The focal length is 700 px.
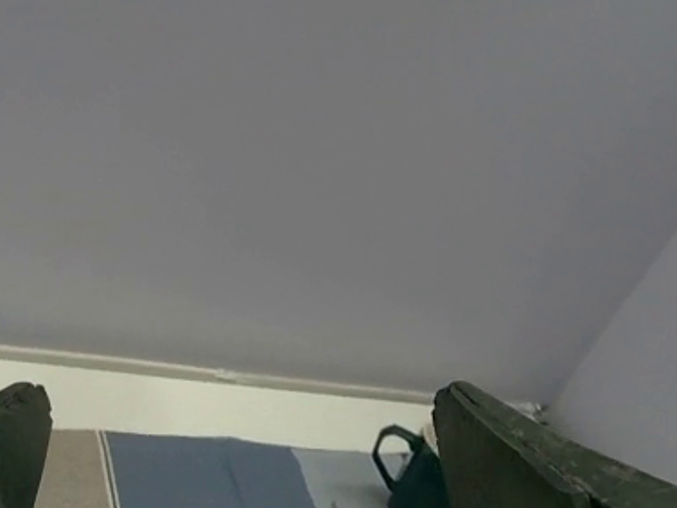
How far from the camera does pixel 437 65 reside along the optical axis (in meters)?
0.742

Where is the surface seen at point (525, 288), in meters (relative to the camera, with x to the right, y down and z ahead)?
(0.247, 0.048, 0.967)

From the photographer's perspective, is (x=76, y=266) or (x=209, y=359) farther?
(x=209, y=359)

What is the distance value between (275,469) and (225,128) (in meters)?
0.348

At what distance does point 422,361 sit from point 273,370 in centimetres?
21.8

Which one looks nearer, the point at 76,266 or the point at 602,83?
the point at 76,266

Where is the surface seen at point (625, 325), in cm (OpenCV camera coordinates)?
(40.9, 10.5, 104.2)

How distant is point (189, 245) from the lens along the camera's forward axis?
29.29 inches

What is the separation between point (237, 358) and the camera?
2.793 ft

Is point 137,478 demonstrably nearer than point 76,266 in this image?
Yes

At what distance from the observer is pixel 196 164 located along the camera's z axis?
700mm

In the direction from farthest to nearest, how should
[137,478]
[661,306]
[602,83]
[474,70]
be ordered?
1. [661,306]
2. [602,83]
3. [474,70]
4. [137,478]

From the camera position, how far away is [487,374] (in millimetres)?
1031

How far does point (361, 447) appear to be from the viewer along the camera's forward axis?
81.3 centimetres

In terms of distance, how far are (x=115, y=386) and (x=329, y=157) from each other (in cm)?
33.3

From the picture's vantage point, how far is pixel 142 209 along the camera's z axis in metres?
0.703

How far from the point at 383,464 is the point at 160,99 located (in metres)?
0.431

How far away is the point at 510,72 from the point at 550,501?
740 millimetres

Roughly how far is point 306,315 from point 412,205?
0.180 metres

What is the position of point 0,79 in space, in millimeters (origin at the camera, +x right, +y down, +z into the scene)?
(-291, -150, 591)

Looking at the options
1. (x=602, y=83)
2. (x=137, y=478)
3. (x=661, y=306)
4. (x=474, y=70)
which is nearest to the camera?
(x=137, y=478)

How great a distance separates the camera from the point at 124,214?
69.8cm

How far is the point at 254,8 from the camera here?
2.111ft
